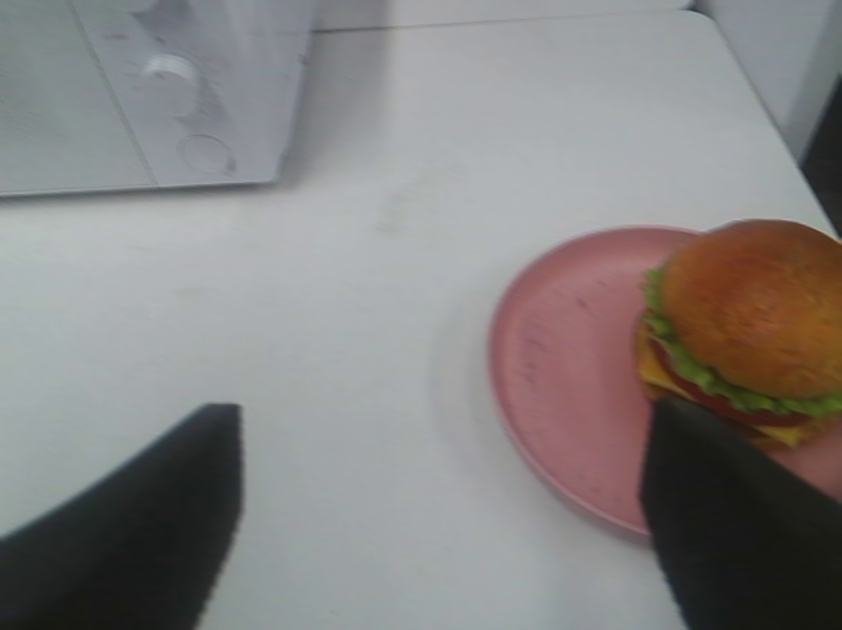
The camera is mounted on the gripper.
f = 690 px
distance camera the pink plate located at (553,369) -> 41.7 cm
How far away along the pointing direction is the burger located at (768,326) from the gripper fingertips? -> 17.4 cm
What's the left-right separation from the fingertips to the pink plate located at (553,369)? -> 7.3 cm right
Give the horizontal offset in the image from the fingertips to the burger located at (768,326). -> 14.7 cm right
